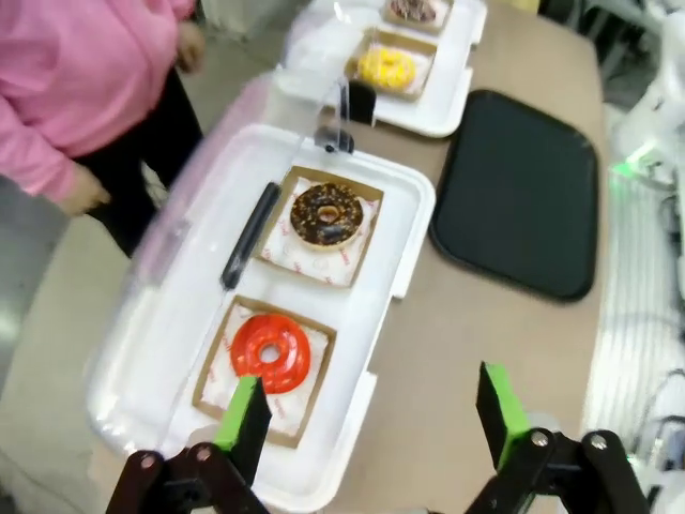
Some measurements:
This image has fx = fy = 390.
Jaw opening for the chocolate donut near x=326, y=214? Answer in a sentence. It measures about 3.5in.
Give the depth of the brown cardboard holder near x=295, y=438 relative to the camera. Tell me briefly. 16.3in, roughly.
